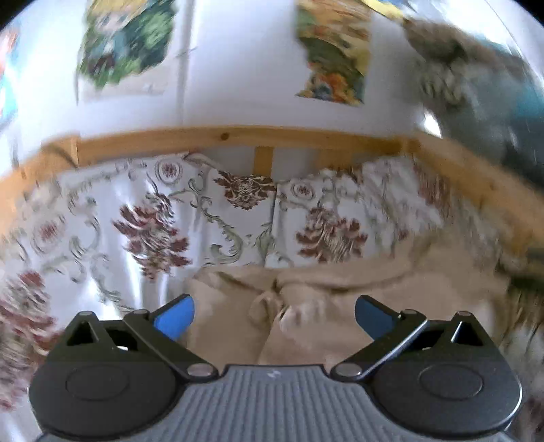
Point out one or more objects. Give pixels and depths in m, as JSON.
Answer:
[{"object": "wooden bed rail", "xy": [221, 137], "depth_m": 0.580}, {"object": "floral bedspread", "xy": [163, 221], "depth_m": 0.413}, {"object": "beige garment", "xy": [306, 289], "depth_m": 0.342}]

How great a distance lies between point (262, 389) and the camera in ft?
0.17

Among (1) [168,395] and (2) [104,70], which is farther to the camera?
(2) [104,70]

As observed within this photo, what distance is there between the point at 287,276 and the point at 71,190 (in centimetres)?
40.9

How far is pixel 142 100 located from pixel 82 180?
281mm

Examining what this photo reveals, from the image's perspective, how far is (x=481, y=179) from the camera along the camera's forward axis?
1.746ft

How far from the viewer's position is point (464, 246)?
1.663 feet

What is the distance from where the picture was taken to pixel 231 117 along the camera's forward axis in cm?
61.7

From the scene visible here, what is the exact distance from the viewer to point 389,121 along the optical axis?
774mm

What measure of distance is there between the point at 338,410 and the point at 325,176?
2.238 feet

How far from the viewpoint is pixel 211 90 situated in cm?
56.1

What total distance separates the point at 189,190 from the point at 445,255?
554 mm

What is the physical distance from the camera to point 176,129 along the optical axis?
1.752 ft

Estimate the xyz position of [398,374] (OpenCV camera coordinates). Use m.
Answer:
(0.032, 0.036, 0.053)

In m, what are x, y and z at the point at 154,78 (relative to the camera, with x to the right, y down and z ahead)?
(-0.302, -0.395, 0.491)

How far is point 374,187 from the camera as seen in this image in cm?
62.3

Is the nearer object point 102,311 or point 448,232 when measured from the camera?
point 102,311

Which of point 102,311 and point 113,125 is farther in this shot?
point 113,125
